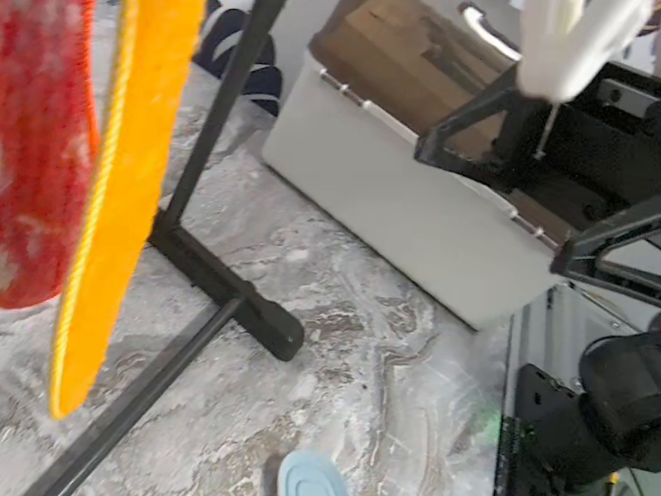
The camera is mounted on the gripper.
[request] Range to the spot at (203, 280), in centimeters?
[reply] 51.9 cm.
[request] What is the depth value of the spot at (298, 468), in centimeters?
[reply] 45.0 cm.
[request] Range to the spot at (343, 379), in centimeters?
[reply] 54.8 cm.
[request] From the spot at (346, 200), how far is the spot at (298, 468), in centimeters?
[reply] 31.3 cm.
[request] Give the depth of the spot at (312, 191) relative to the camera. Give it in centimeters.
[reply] 69.2 cm.
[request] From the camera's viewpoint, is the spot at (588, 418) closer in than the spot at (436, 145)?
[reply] No.
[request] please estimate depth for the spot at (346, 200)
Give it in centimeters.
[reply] 68.1 cm.
